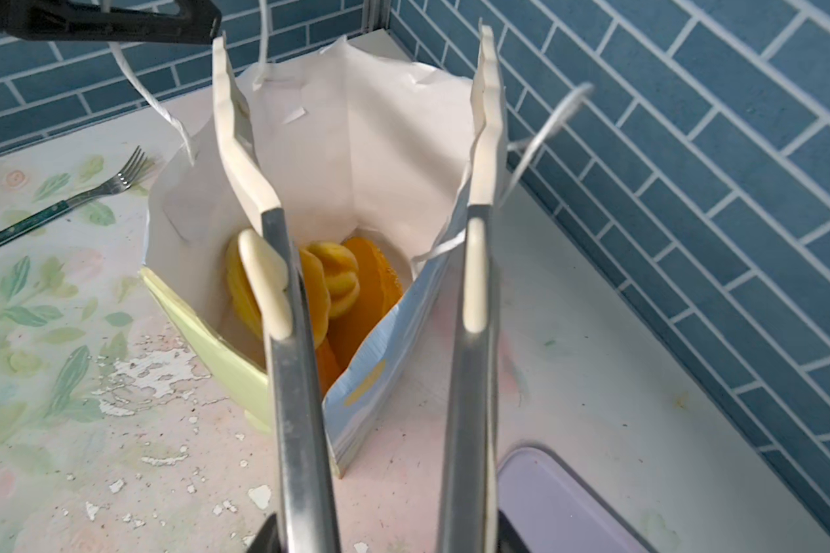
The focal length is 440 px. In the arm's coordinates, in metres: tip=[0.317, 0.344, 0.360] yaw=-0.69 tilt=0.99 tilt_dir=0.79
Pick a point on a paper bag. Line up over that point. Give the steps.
Paper bag: at (385, 141)
Going straight down, the gripper lands at: (324, 549)
Gap right in the picture ≈ 0.028 m
Gap up in the picture ≈ 0.254 m
Picture right, in the arm's axes = (cos(yaw), sin(yaw)) = (cos(-0.69), sin(-0.69)) = (0.771, -0.637)
Picture up, in the arm's axes = (-sin(yaw), cos(yaw)) = (0.637, 0.771)
Move = gap right × picture right + gap up × picture up = 0.028 × (0.771, -0.637) + 0.254 × (0.637, 0.771) = (0.183, 0.178) m
Goal = tip + move = (0.317, 0.344) + (0.183, 0.178) = (0.500, 0.522) m
Length of the move = √(0.183² + 0.178²) = 0.255 m
Lined up already (within 0.02 m)? 0.255 ≥ 0.02, so no
